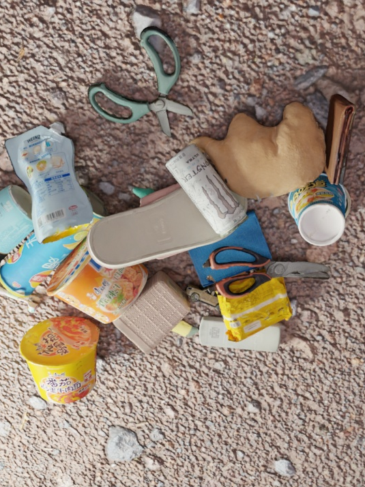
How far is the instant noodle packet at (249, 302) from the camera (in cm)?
109.7
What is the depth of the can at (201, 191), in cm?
98.0
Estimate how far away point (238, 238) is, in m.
1.059
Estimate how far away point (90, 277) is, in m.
1.006
